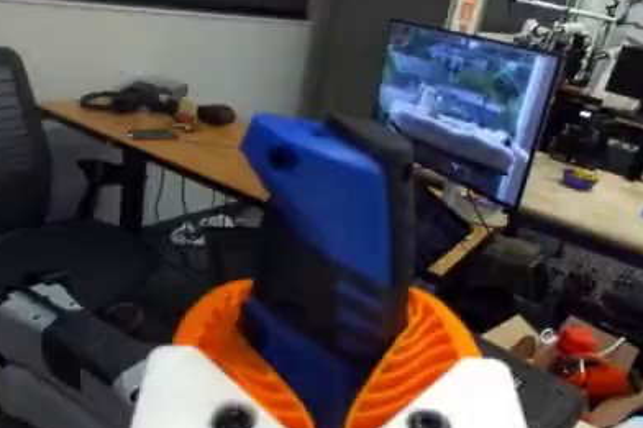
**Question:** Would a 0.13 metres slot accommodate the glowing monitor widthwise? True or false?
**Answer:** False

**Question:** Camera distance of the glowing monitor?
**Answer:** 1.39 metres

